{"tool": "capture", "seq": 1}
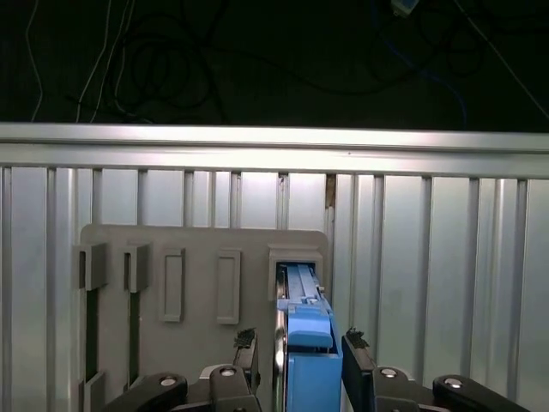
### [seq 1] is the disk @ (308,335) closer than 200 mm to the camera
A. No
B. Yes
B

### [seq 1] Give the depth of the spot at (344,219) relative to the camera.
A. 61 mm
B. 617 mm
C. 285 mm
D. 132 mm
C

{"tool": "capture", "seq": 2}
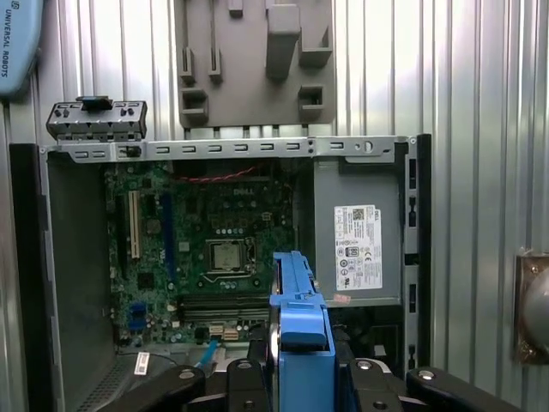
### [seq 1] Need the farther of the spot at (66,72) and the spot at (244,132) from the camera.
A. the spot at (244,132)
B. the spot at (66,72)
B

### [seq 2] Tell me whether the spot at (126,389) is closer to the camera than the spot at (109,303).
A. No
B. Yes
B

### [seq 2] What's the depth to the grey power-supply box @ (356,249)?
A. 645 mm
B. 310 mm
B

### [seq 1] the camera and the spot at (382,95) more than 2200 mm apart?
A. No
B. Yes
A

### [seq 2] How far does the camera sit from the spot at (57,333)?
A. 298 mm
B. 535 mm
A

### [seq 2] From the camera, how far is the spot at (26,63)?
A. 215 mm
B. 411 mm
B

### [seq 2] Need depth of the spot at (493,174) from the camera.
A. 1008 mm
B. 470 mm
B

